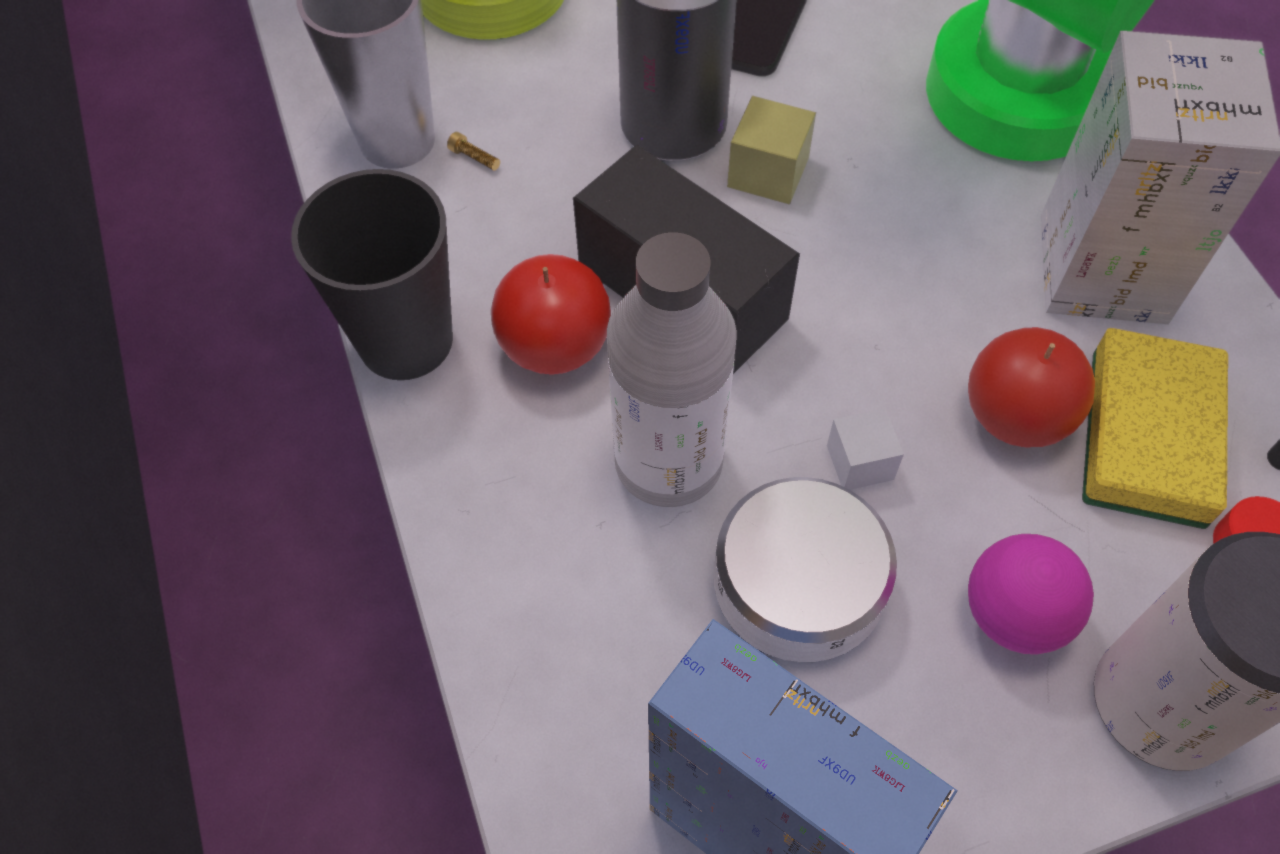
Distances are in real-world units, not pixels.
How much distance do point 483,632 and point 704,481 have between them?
5.18 inches

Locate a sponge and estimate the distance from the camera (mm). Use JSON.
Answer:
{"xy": [1158, 429], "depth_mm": 598}

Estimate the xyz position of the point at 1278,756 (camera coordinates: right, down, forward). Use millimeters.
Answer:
(291, 150, 541)

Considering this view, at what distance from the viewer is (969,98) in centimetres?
70.1

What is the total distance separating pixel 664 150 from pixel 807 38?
0.472ft

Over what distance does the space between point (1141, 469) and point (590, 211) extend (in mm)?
309

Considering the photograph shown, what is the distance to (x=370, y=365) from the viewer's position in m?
0.640

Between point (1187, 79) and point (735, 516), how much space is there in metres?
0.297

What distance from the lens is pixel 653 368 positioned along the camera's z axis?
502mm

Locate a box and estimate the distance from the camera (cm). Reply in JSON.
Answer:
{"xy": [1157, 175], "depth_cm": 56.2}

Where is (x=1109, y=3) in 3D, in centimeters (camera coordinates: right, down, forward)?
(24.1, -21.7, 60.9)

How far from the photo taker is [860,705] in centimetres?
55.5

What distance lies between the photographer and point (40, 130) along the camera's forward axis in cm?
136.5

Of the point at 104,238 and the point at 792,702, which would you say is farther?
the point at 104,238

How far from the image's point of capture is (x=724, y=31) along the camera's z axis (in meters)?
0.648

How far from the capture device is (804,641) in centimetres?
53.8

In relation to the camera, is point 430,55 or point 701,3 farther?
point 430,55

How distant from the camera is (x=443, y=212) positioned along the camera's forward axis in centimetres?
58.0

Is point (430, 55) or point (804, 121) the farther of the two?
point (430, 55)
